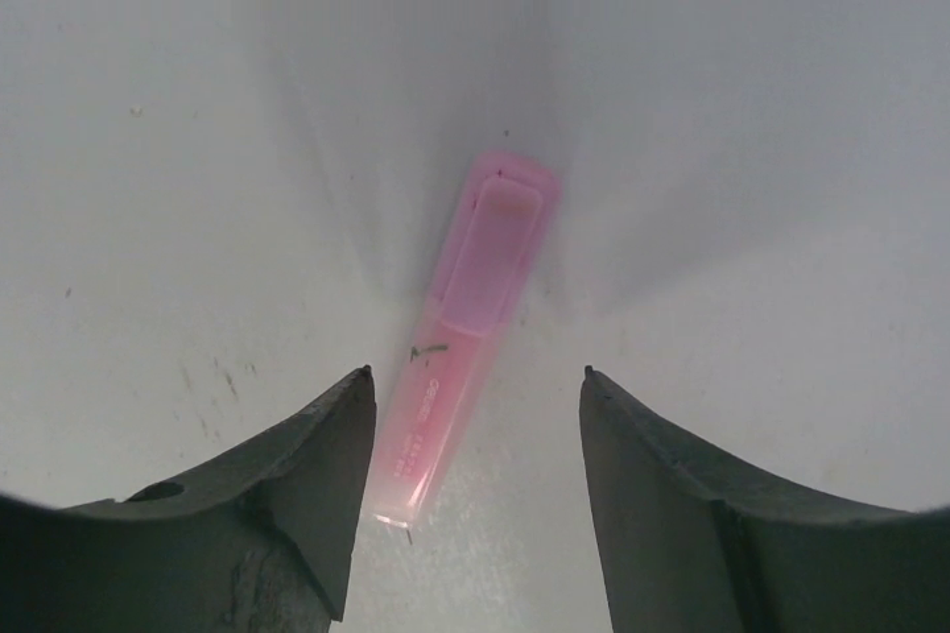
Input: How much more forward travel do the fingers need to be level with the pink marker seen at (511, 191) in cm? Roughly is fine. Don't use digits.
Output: Four centimetres.
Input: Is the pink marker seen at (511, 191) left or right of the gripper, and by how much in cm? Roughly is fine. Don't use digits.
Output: One centimetre right.
